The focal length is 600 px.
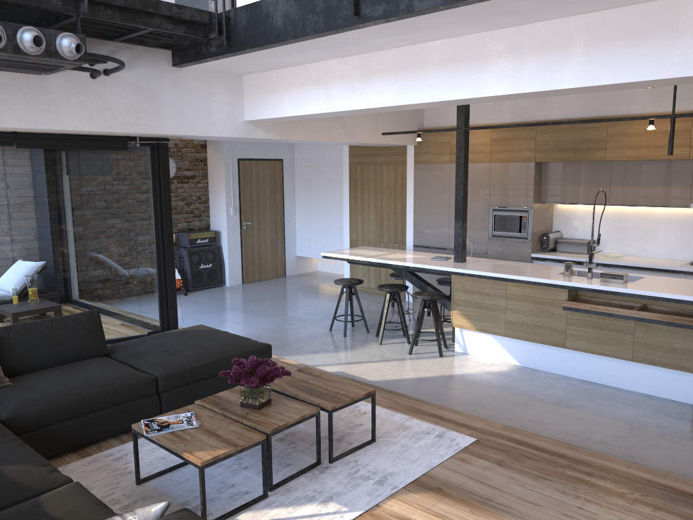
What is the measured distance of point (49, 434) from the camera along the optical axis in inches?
140

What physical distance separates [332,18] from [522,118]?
4.04 metres

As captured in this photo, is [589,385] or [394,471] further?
[589,385]

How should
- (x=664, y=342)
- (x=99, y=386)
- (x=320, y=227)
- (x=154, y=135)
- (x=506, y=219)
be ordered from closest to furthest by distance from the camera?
1. (x=99, y=386)
2. (x=664, y=342)
3. (x=154, y=135)
4. (x=506, y=219)
5. (x=320, y=227)

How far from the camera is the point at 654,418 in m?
4.62

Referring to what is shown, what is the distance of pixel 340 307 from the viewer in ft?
27.9

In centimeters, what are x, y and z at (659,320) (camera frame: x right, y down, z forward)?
(251, 41, 480)

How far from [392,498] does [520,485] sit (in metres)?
0.72

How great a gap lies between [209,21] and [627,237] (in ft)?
17.5

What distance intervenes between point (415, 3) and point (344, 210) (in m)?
5.87

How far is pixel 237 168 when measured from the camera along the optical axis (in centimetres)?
999

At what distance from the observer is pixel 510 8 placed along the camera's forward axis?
143 inches

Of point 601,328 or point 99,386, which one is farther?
point 601,328

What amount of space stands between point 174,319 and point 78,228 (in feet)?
4.38

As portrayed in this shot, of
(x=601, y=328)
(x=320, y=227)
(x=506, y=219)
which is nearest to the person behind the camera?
(x=601, y=328)

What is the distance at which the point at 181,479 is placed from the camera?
3363 millimetres

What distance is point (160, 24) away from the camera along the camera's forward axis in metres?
4.66

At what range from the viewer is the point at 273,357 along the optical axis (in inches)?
232

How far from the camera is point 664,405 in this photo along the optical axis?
488 cm

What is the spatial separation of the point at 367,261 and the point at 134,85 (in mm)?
3090

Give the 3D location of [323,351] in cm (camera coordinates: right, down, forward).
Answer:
(-25, 88, 641)

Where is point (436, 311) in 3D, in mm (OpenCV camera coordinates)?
(932, 435, 6236)

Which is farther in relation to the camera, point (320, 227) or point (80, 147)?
point (320, 227)
